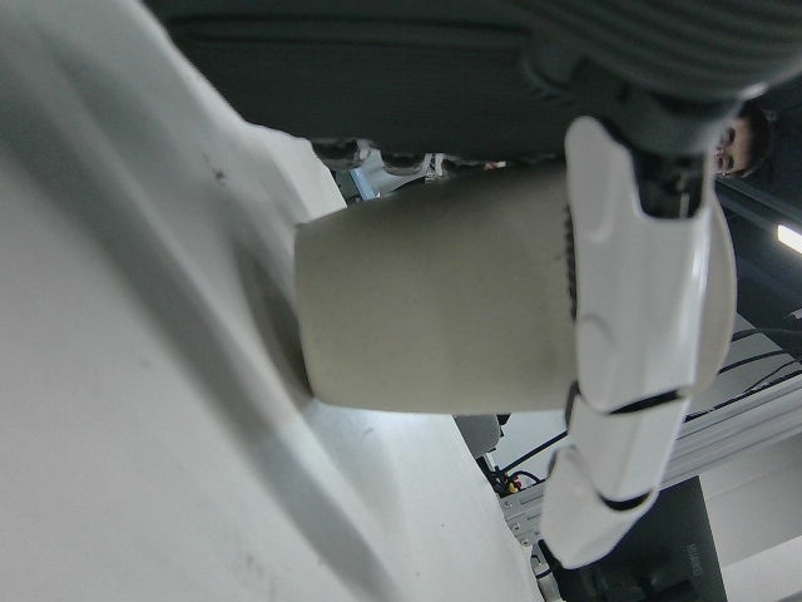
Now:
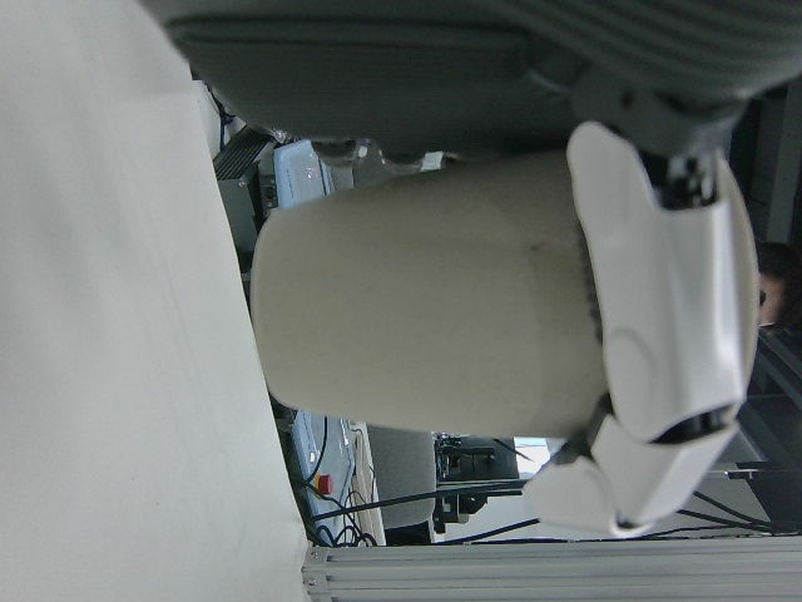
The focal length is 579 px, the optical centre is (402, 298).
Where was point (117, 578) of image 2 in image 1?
[488, 573]
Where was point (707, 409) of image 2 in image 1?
on the gripper
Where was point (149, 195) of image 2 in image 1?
hidden
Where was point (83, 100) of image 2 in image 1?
[318, 200]
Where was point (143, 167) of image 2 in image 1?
hidden
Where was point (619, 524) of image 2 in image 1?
on the gripper
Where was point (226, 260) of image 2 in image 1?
hidden
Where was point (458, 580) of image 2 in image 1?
hidden
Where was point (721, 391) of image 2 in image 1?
on the gripper
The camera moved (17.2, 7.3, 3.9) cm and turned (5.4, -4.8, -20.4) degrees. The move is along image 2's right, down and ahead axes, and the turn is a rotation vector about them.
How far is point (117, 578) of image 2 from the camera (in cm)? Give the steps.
Same point in image 1: (488, 573)
Lens distortion: small
Corrected for the turn = (488, 573) rotated by (-5.4, 4.8, 20.4) degrees = (425, 668)
Shift in x = 425 - 117 = 308 px
Pixels from centre = 425 - 402 = 23 px
Depth = (focal length * move right - pixels from centre * move ahead) / shift = (579 * 17.2 - 23 * 3.9) / 308 = (9958.8 - 89.7) / 308 = 9869.1 / 308 = 32.0 cm
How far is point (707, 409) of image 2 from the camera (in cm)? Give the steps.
Same point in image 1: it moves with the camera, so can't triangulate
Estimated depth ~ 8.2 cm
